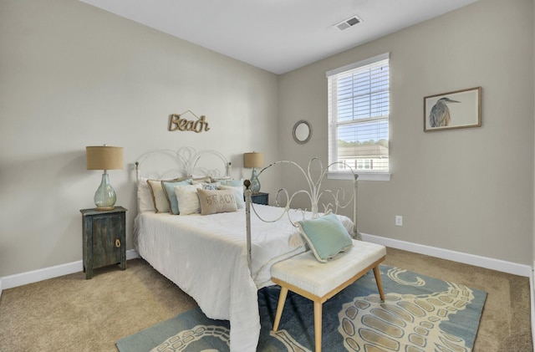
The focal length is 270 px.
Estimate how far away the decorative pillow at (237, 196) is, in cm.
326.2
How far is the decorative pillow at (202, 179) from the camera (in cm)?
350.2
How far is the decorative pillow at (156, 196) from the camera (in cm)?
303.1
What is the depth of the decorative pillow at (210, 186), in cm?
320.9
